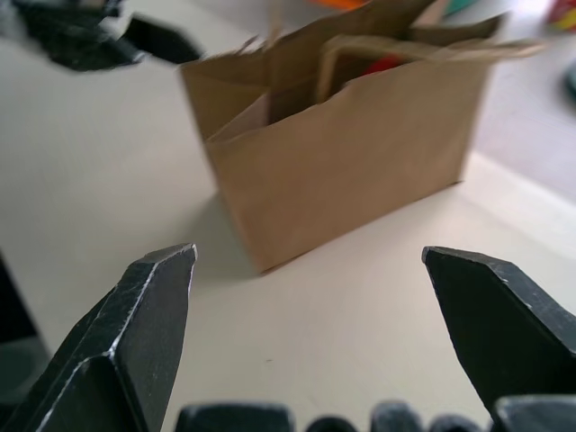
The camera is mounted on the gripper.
Taking 19 cm as the threshold, is the bag at (350, 152) beyond it from the camera?
1) Yes
2) No
Answer:
1) Yes
Distance of the spot at (104, 46) from the lens?
1) 80.1 cm
2) 14.3 cm
3) 25.4 cm
4) 45.1 cm
Answer:
3) 25.4 cm
Tell me the distance between the bag at (350, 152) and the spot at (438, 127).
1) 8.0 cm
2) 12.4 cm
3) 19.2 cm
Answer:
1) 8.0 cm
how far away is the spot at (265, 174) from the spot at (426, 170)
1) 15.1 cm
2) 6.9 cm
3) 33.1 cm
Answer:
1) 15.1 cm
Compare the depth of the spot at (439, 252) and the spot at (438, 127). Which is farther?
1) the spot at (439, 252)
2) the spot at (438, 127)
Answer:
2) the spot at (438, 127)
